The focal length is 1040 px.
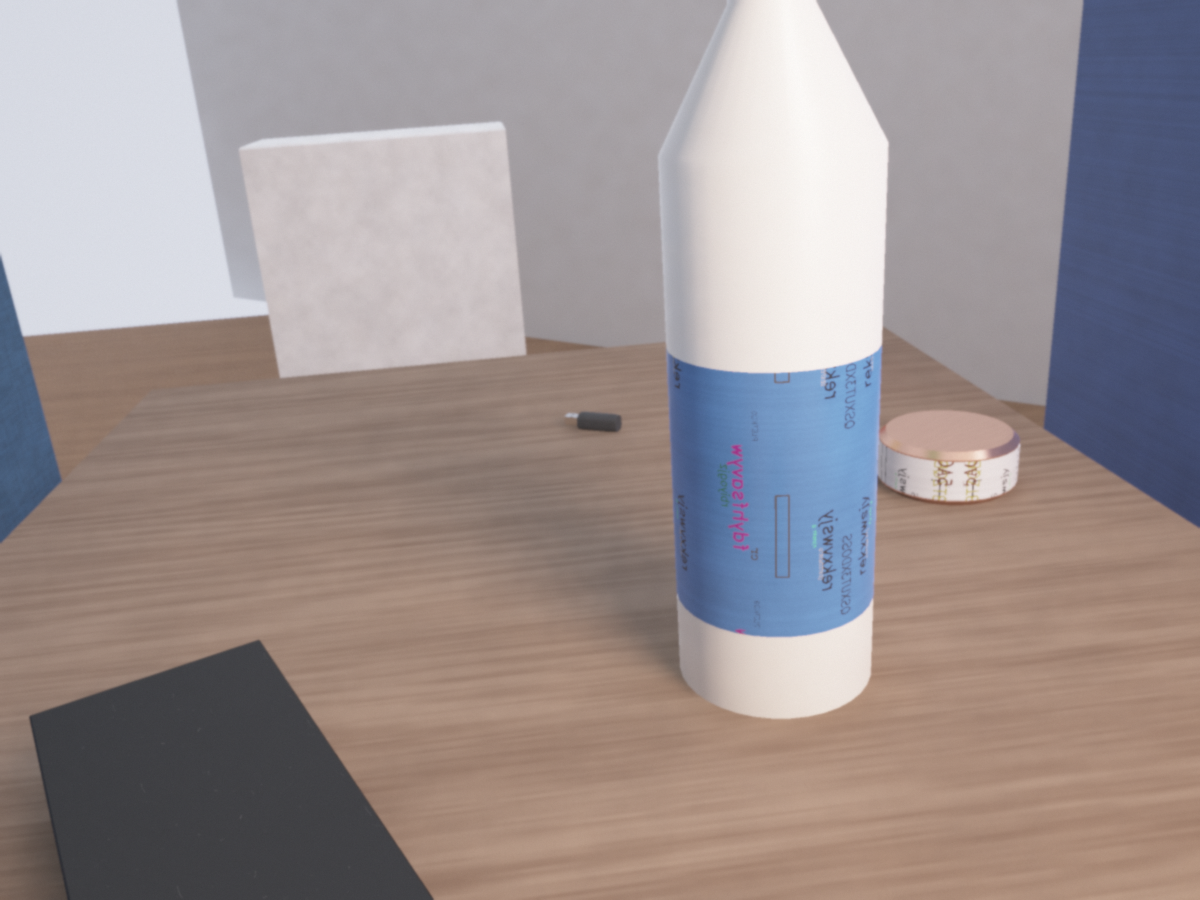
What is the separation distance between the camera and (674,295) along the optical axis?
16.07 inches

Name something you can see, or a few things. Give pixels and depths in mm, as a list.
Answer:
- plug (594,421): 795 mm

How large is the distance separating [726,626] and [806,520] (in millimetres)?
61

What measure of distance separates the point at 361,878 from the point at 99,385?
4240 mm

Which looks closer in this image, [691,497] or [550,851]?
[550,851]

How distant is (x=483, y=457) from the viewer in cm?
76.4

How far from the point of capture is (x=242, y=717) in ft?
1.280

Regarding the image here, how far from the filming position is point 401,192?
6.424ft

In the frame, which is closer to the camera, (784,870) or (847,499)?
(784,870)

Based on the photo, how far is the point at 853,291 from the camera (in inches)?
15.26

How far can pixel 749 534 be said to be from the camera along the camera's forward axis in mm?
418

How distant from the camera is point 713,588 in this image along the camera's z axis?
0.437 m

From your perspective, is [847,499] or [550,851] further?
[847,499]

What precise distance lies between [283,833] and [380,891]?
45mm

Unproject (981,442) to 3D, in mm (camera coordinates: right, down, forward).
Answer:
(233, -5, 634)

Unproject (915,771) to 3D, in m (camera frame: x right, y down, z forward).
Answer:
(0.124, 0.126, 0.408)

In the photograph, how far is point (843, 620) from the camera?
17.17 inches

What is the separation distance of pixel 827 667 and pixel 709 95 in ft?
0.777
